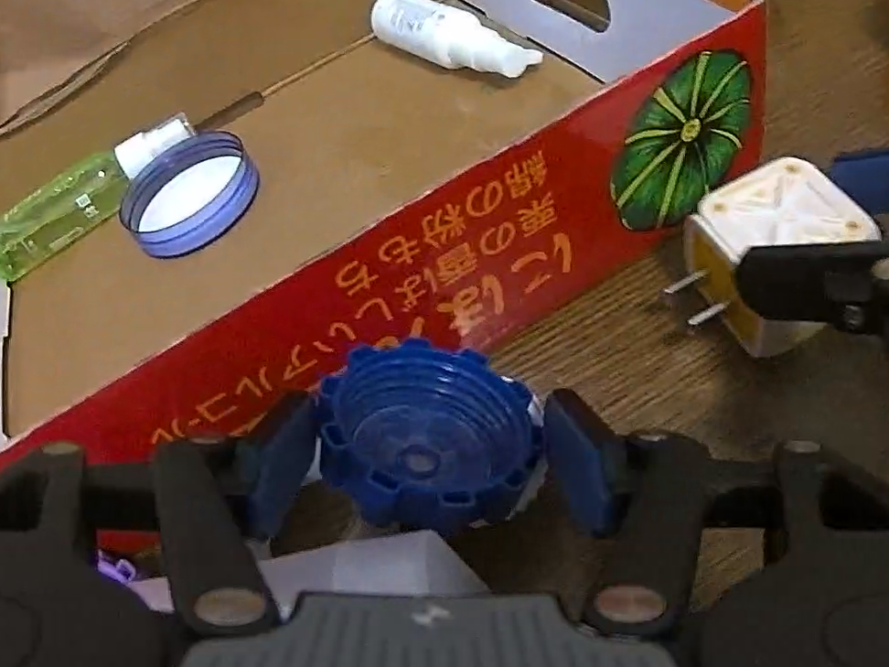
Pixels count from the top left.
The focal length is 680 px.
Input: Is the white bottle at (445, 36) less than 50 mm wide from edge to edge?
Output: yes
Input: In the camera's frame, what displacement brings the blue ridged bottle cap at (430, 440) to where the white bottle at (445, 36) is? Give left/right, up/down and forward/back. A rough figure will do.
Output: right by 6 mm; up by 137 mm; forward by 155 mm
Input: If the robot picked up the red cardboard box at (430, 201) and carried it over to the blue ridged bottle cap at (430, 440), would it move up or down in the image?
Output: down
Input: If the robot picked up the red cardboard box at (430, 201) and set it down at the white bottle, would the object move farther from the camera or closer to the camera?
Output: farther
